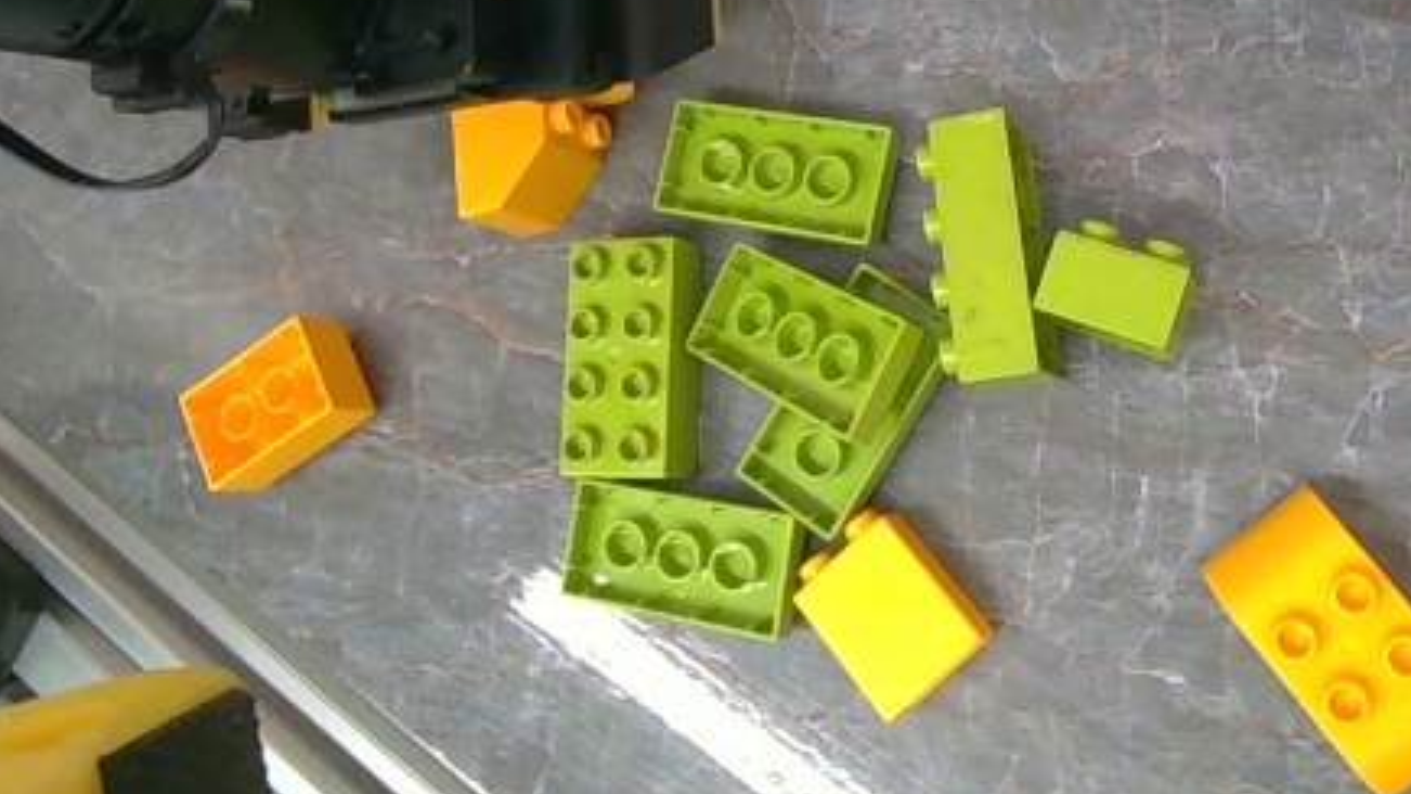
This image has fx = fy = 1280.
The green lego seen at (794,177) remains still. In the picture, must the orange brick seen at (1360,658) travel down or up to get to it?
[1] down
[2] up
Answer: 2
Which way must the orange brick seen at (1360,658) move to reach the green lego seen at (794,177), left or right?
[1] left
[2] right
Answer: 1
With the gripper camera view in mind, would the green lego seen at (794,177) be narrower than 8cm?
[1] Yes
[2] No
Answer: 1
